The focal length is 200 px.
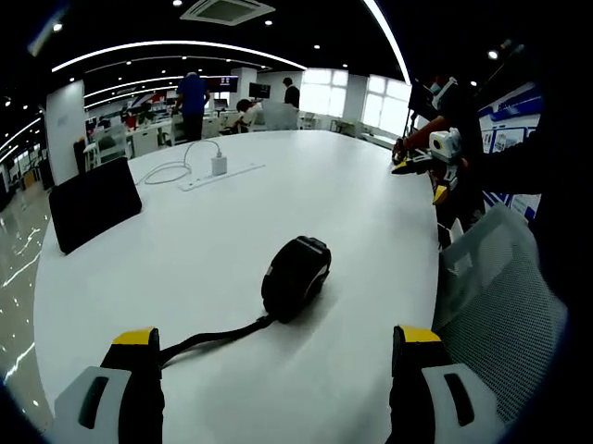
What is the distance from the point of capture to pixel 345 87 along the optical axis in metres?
4.315

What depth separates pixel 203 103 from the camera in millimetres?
2391

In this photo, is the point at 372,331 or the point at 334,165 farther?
the point at 334,165

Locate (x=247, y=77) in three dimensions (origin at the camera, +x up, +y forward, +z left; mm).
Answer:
(5151, 4777, 1229)

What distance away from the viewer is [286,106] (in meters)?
1.555

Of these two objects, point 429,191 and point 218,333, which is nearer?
point 218,333

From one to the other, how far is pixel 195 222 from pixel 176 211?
0.070m

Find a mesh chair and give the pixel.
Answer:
[504, 305]

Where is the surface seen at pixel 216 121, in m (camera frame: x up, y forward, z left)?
(2.055, 2.962, 1.249)

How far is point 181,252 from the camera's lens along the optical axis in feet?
0.928

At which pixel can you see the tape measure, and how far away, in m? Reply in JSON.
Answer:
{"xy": [296, 276], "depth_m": 0.177}

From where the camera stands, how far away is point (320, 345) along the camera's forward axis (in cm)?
19.6

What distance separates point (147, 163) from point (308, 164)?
66.7 cm

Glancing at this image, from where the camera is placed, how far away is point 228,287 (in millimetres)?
246

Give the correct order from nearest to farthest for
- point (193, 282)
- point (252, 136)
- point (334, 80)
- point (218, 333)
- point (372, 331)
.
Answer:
1. point (218, 333)
2. point (372, 331)
3. point (193, 282)
4. point (252, 136)
5. point (334, 80)

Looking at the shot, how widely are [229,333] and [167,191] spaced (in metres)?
0.424

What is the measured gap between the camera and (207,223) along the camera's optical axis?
35.0 centimetres

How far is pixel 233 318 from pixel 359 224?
321 mm

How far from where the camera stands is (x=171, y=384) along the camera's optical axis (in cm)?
13.3
